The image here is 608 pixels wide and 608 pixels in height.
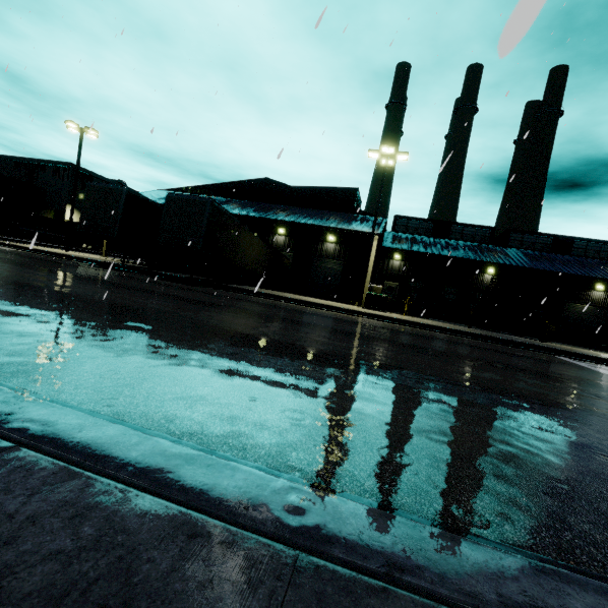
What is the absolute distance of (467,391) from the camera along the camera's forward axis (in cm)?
481

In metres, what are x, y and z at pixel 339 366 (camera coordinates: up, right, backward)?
(-0.96, 0.54, -4.97)

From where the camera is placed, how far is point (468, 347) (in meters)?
11.2

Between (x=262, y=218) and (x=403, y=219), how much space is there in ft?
63.2

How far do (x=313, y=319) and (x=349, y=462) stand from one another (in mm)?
8867

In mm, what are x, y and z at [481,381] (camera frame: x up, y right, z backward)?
(-1386, 3150, -5739)

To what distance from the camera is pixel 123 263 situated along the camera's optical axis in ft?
70.5

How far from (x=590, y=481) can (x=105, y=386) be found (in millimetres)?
4046

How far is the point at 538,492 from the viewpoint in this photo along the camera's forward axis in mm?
2269

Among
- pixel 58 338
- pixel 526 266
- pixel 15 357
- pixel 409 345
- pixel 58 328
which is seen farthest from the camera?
pixel 526 266

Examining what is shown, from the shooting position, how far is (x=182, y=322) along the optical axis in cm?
625

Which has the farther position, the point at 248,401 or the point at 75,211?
the point at 75,211

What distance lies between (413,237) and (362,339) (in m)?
28.1

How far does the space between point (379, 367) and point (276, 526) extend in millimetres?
4493

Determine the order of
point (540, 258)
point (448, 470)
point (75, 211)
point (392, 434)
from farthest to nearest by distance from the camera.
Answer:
point (75, 211), point (540, 258), point (392, 434), point (448, 470)

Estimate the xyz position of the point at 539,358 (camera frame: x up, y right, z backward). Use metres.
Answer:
(-1.99, 8.54, -11.74)

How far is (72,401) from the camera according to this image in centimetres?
240

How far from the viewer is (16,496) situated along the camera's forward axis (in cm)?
111

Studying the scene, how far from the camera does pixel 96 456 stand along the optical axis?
4.45 ft

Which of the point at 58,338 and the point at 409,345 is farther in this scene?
the point at 409,345

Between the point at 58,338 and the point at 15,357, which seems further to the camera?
the point at 58,338

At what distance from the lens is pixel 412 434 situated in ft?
9.47

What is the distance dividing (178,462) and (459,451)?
2317 millimetres
